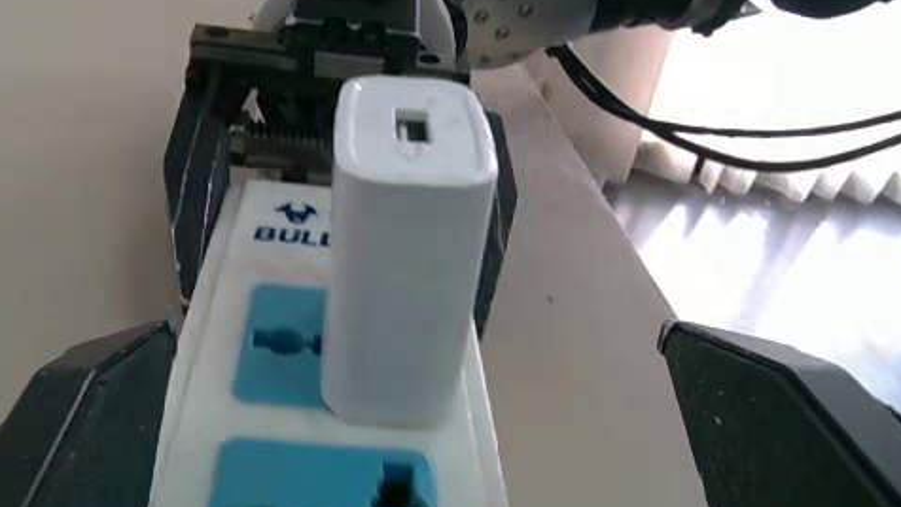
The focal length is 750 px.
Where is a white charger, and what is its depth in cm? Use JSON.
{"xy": [407, 243], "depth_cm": 10.7}
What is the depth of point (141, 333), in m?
0.096
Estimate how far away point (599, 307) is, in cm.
24.3
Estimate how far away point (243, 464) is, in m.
0.114
